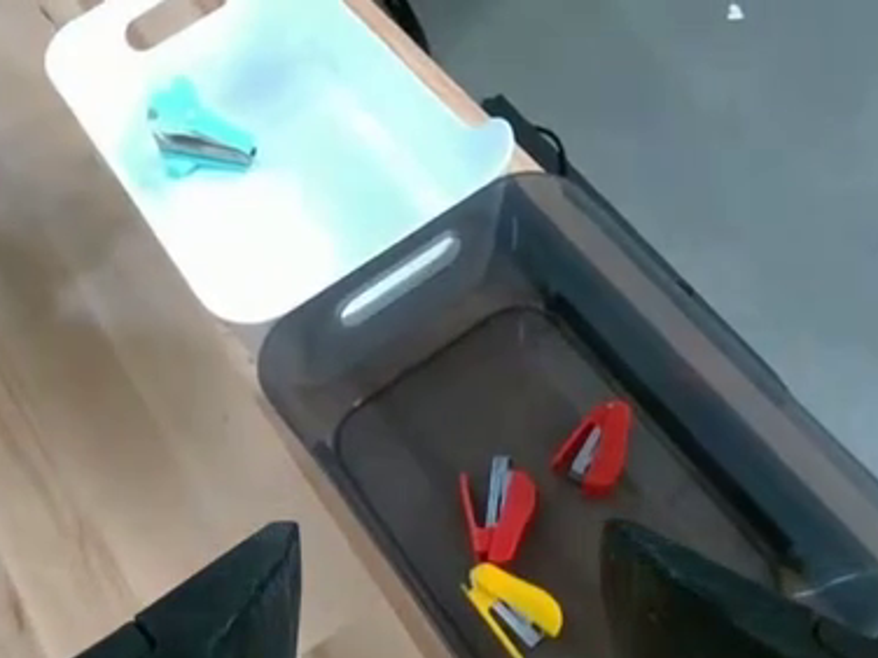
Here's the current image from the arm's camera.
Question: How big a vertical shift, in the gripper frame, aims the gripper at the white tray at [435, 164]?
Answer: up: 4.4cm

Question: Please say distance from gripper finger tip until the teal remover at [192, 127].
Answer: 33.3cm

Question: Does the grey bin at [797, 500] lie on the left-hand or right-hand side of the gripper?
Answer: right

Question: Would moving the gripper 9cm in its pointing direction leave it still before the grey bin at [797, 500]? True or false?
Answer: true

